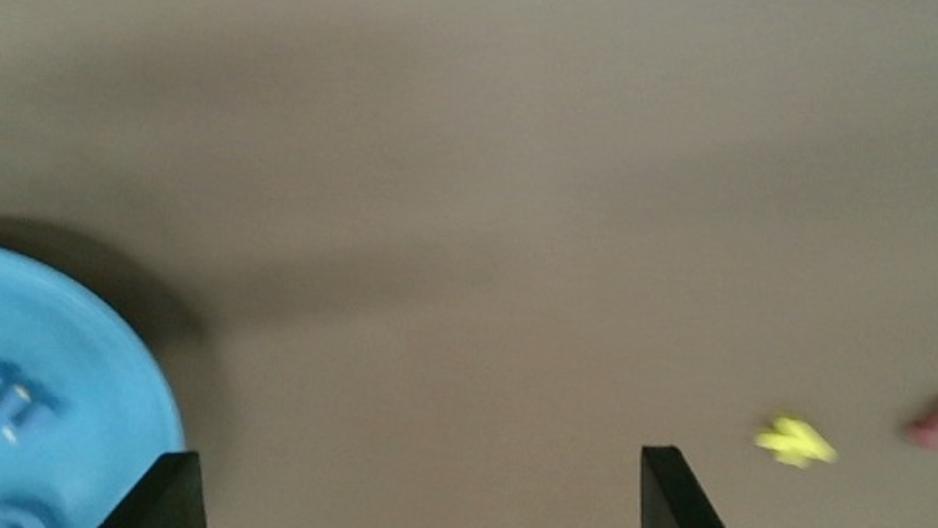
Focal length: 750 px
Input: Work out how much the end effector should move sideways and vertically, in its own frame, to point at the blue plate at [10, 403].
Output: Left 19.2 centimetres and down 5.4 centimetres
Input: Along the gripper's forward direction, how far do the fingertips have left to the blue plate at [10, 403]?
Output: Around 16.1 centimetres
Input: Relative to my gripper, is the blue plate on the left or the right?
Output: Left
